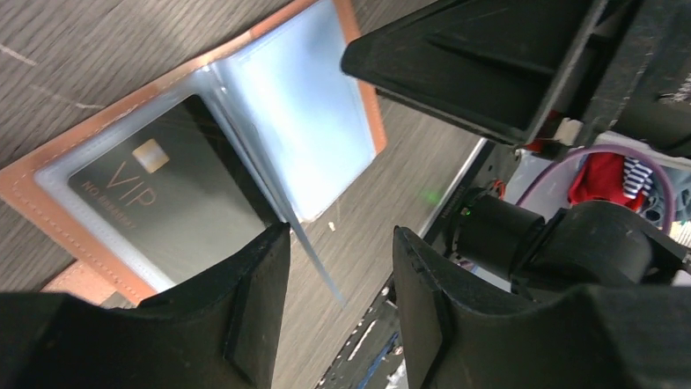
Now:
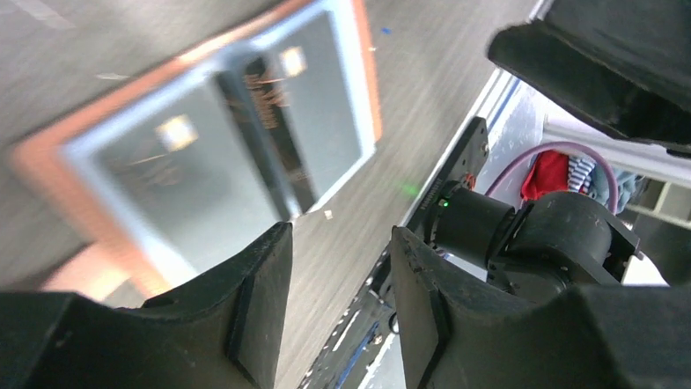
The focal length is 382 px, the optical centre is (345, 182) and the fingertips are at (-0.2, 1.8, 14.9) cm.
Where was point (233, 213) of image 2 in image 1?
[217, 228]
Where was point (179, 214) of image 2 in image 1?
[158, 231]
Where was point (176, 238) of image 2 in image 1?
[158, 254]
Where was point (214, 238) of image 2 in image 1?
[198, 252]
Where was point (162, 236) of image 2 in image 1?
[143, 252]
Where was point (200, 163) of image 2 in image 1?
[176, 182]
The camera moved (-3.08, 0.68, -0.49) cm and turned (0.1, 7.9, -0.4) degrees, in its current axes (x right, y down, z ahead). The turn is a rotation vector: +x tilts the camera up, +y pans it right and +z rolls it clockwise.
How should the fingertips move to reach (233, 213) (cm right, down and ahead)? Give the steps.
Same point in image 1: (217, 228)
Lens distortion: small
With the camera's turn undone = (217, 228) rotated by (-0.1, -7.9, 0.4) degrees = (155, 230)
Disparity in x = 155 - 233 = -78 px
Pixels from centre = 155 - 345 = -190 px
Depth = (focal length × move right - pixels from centre × move ahead) / disparity = (382 × (-3.08) - (-190) × (-0.49)) / (-78) = (-1176.56 - 93.1) / (-78) = -1269.66 / (-78) = 16.3 cm
Right of the camera = (x - centre x) × depth / focal length = (233 - 345) × 16.3 / 382 = -4.8 cm
Down from the camera = (y - centre y) × depth / focal length = (213 - 182) × 16.3 / 382 = 1.3 cm
From the fingertips = (right, down, depth) - fingertips = (-4.8, 1.3, 16.3) - (-0.2, 1.8, 14.9) = (-4.6, -0.5, 1.4) cm
Between the fingers? maybe
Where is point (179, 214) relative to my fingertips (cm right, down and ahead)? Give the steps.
Same point in image 1: (158, 231)
Lens distortion: small
With the camera's turn undone = (158, 231) rotated by (-0.1, -7.9, 0.4) degrees = (87, 234)
Disparity in x = 87 - 179 = -92 px
Pixels from centre = 87 - 345 = -258 px
Depth = (focal length × move right - pixels from centre × move ahead) / disparity = (382 × (-3.08) - (-258) × (-0.49)) / (-92) = (-1176.56 - 126.42) / (-92) = -1302.98 / (-92) = 14.2 cm
Right of the camera = (x - centre x) × depth / focal length = (179 - 345) × 14.2 / 382 = -6.2 cm
Down from the camera = (y - centre y) × depth / focal length = (214 - 182) × 14.2 / 382 = 1.2 cm
From the fingertips = (right, down, depth) - fingertips = (-6.2, 1.2, 14.2) - (-0.2, 1.8, 14.9) = (-6.0, -0.6, -0.7) cm
Between the fingers? no
